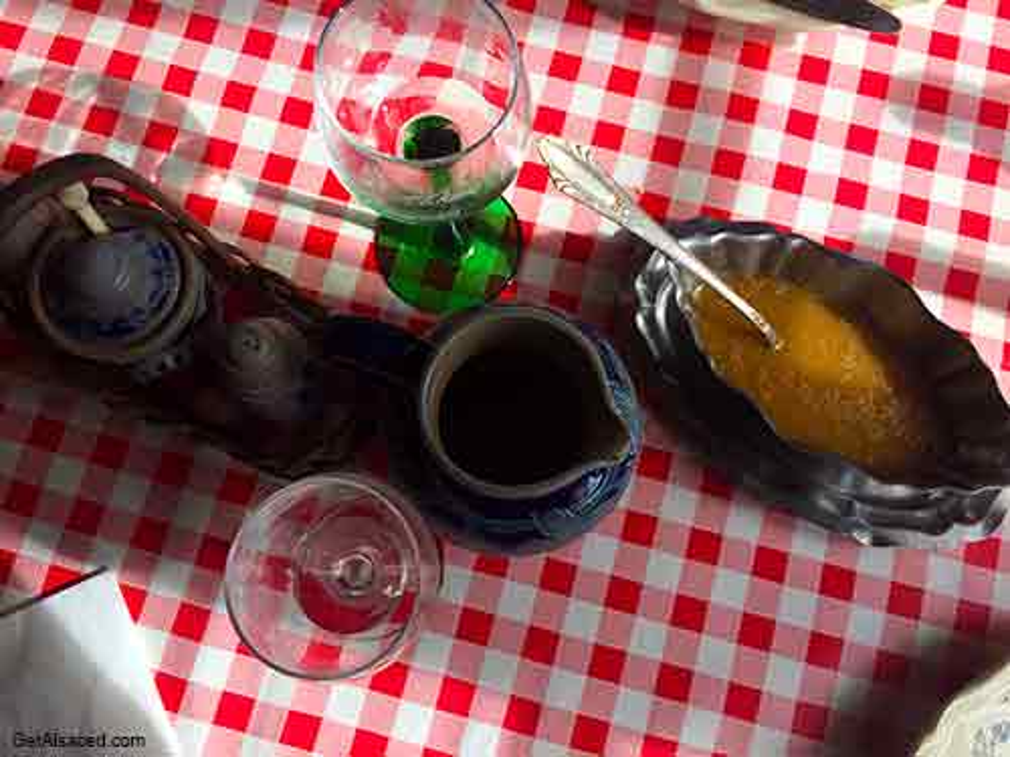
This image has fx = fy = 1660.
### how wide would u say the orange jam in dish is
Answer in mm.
Approximately 54 mm.

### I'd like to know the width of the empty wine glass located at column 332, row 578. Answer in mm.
Approximately 79 mm.

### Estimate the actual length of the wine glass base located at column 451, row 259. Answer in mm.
Approximately 60 mm.

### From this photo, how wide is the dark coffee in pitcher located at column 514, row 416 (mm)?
Approximately 56 mm.

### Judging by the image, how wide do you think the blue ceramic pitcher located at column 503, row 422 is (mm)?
Approximately 124 mm.

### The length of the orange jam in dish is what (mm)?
Approximately 113 mm.

